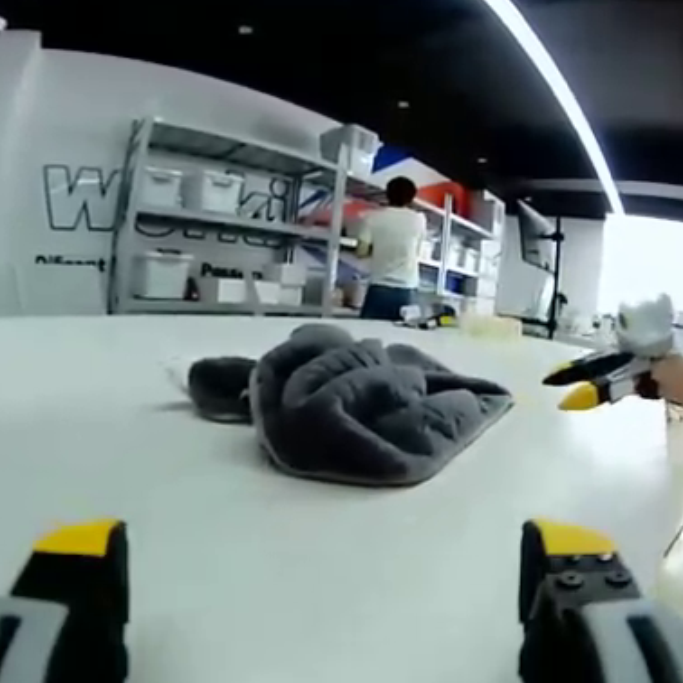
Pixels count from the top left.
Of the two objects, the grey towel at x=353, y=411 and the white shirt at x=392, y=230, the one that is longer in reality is the white shirt.
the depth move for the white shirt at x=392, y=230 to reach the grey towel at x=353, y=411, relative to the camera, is closer
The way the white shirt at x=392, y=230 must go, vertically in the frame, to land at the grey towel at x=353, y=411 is down.
